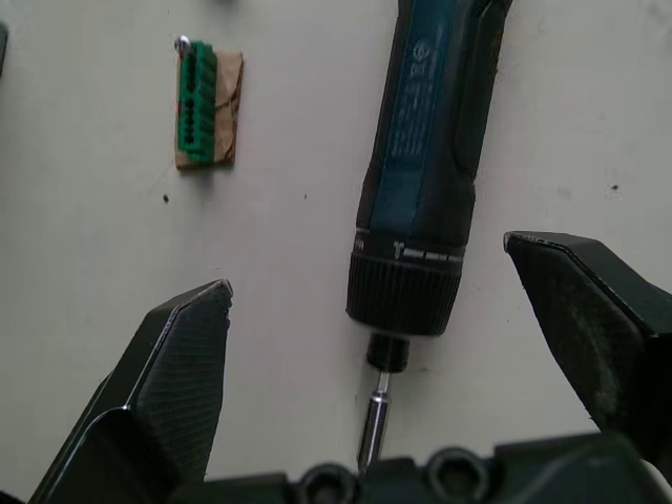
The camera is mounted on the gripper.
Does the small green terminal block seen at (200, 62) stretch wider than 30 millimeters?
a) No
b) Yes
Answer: a
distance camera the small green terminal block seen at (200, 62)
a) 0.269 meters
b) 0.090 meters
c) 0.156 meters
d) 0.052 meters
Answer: c
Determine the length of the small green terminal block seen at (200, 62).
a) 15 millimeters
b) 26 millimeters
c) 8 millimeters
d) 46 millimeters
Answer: d
